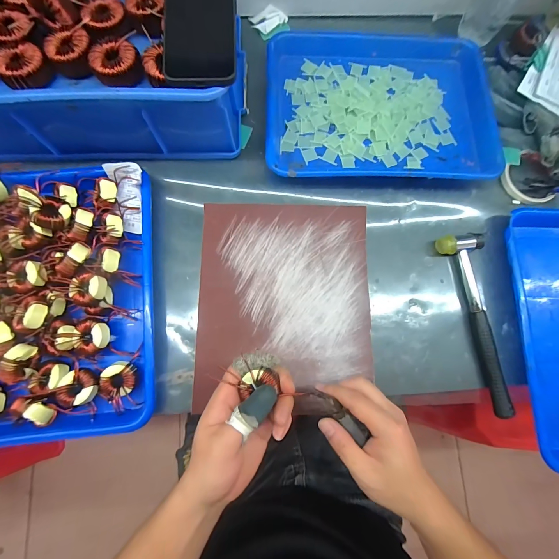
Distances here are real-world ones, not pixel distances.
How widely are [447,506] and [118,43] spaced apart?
577 millimetres

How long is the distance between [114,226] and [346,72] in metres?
0.415

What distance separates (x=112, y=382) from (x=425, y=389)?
1.274ft

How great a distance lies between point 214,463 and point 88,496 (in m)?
1.328

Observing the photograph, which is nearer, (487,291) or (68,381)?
(68,381)

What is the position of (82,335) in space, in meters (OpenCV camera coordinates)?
(-0.234, 0.066, 0.339)

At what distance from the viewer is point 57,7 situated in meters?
0.296

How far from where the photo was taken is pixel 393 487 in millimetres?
266

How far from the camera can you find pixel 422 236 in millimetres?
417

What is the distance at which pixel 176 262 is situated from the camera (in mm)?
395

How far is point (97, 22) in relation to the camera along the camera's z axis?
12.25 inches

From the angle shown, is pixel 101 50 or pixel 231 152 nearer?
pixel 101 50

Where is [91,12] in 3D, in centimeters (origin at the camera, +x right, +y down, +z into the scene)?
(-20.7, -29.4, 31.4)

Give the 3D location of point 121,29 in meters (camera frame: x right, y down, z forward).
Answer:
(-0.174, -0.274, 0.313)

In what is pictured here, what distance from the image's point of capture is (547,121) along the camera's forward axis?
0.417m

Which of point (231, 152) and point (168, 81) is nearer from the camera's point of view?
point (168, 81)

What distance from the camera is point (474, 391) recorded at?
38.3cm

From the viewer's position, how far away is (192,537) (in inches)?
10.24

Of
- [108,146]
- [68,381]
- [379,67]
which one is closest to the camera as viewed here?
[68,381]

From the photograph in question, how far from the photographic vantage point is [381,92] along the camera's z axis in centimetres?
44.0

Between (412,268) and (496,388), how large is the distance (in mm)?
181

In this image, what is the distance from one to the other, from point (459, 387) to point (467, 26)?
22.38 inches

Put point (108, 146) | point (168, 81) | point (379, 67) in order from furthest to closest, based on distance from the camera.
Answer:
point (379, 67) > point (108, 146) > point (168, 81)
